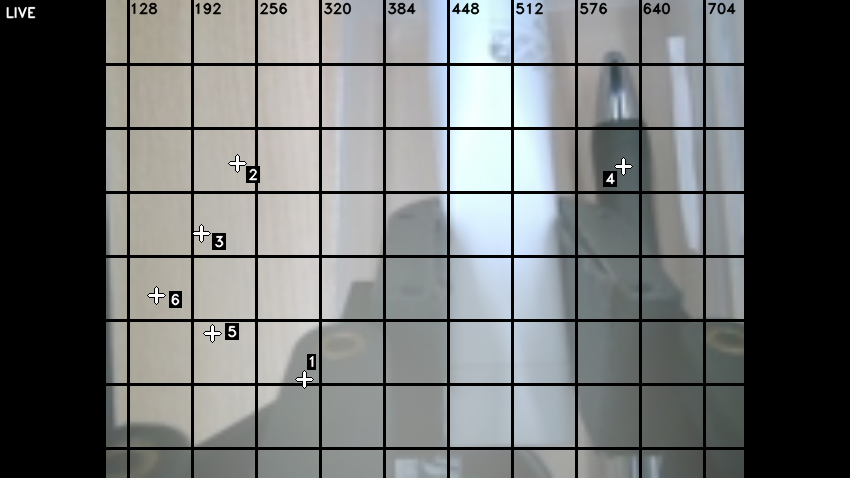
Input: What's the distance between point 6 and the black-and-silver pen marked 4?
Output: Roughly 108 mm
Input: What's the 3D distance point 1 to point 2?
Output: Roughly 88 mm
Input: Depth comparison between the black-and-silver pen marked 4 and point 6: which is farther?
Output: Point 6
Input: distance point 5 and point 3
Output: Roughly 23 mm
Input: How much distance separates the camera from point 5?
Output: Roughly 136 mm
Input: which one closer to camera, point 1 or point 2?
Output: Point 1
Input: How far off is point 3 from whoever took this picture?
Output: Roughly 139 mm
